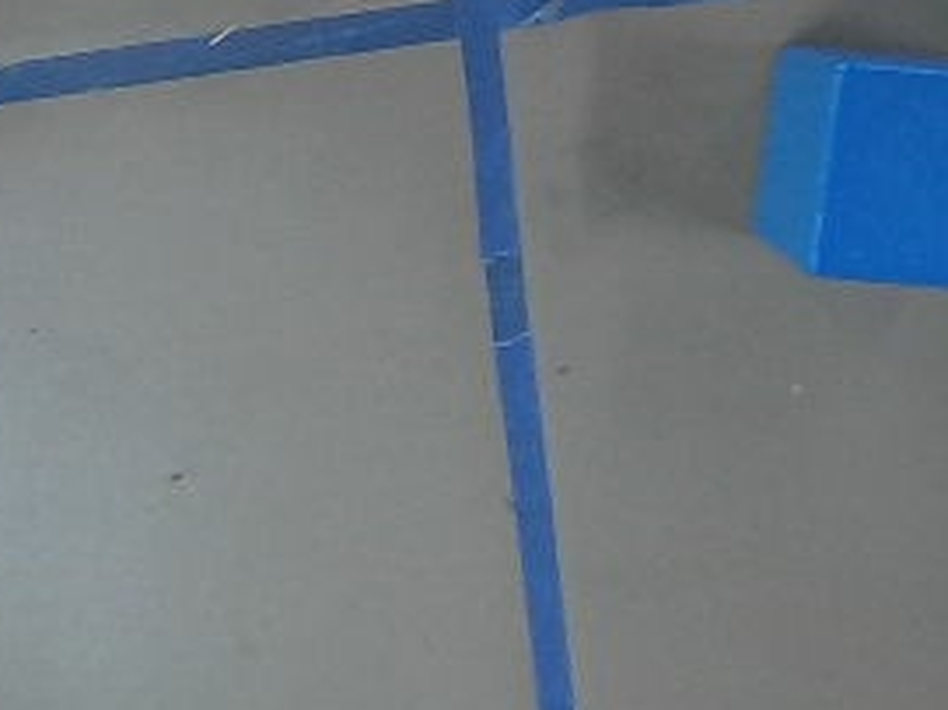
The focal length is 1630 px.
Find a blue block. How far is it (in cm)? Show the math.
Position in the image: (907, 173)
Endpoints: (891, 280), (918, 61)
Size in pixels = √((918 − 891)² + (280 − 61)²) = 221 px
Physical size ≈ 4.9 cm
Distance from the camera = focal length × physical size / size in pixels = 1630 × 4.9 / 221 = 36.1 cm
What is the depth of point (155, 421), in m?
0.432
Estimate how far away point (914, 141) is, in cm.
36.3
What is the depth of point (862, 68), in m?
0.360
